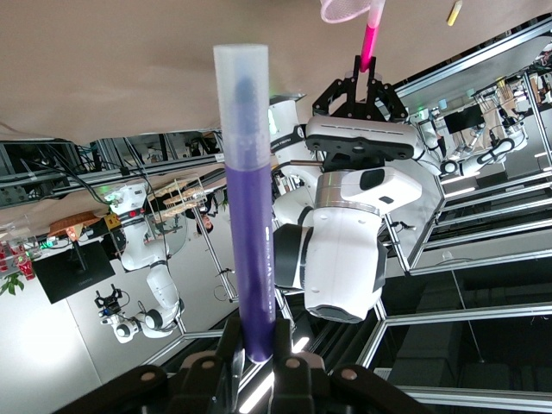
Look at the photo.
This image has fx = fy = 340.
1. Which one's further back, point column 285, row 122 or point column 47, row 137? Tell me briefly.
point column 285, row 122
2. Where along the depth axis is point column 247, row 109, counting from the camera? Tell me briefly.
9 cm, roughly.
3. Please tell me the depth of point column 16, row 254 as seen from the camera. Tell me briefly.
Somewhere near 137 cm.
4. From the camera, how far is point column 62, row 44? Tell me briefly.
42 cm, roughly.
